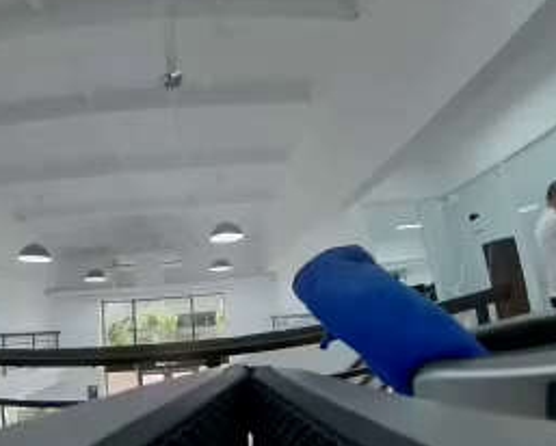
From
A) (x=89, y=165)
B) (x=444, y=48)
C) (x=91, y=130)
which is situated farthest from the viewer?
(x=89, y=165)

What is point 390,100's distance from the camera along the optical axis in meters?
2.481

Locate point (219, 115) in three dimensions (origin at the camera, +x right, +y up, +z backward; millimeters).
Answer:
(-707, 1327, -3858)

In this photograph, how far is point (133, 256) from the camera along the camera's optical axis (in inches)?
230.02

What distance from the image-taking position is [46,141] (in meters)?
3.402

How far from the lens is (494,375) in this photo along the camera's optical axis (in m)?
0.118

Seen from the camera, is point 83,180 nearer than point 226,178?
Yes

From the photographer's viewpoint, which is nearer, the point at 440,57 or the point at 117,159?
the point at 440,57

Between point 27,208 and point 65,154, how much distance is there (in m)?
1.644

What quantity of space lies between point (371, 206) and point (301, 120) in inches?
59.18

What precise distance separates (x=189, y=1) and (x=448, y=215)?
4.197 m

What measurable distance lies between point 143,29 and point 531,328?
3210 millimetres

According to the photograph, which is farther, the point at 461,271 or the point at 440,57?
the point at 461,271

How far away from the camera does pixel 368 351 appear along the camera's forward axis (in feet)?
0.518

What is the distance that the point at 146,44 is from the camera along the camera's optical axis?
2.646 metres

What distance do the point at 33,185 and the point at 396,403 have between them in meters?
5.320

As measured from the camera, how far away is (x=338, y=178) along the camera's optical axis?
3.595 metres

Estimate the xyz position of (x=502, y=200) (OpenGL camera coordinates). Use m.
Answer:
(2.701, 0.251, -3.581)

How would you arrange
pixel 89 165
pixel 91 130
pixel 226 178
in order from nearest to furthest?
pixel 91 130, pixel 89 165, pixel 226 178

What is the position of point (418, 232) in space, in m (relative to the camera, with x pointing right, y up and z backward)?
(1.951, -0.142, -4.425)

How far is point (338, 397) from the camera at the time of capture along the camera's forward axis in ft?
0.280

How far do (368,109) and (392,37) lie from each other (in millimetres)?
667

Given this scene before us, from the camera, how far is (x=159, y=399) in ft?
0.270
